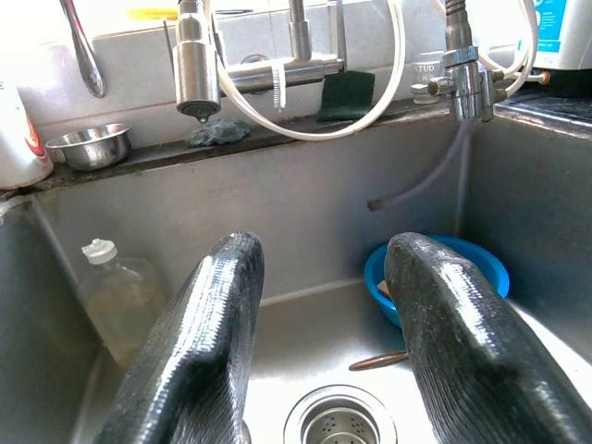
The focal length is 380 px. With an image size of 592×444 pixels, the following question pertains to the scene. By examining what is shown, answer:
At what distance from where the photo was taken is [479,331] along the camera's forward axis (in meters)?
0.06

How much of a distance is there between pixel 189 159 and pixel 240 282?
36.5 centimetres

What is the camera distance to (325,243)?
496mm

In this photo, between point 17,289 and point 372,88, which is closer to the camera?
point 17,289

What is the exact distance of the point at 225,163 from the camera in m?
0.42

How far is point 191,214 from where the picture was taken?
43.3cm

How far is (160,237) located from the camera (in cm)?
43.6

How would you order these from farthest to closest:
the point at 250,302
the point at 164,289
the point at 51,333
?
the point at 164,289 → the point at 51,333 → the point at 250,302

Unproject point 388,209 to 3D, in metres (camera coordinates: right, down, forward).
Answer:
(0.119, -0.013, 0.496)

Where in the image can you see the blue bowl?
(486, 264)

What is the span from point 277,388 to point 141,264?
0.681 feet

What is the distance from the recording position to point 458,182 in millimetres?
499

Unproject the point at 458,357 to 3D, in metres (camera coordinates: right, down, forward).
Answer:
(0.026, 0.023, 0.060)

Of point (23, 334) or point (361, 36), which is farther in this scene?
point (361, 36)

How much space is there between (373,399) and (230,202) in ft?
0.88

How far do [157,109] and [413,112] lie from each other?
31.3 centimetres

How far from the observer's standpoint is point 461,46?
27.5cm

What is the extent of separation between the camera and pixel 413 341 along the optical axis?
82mm
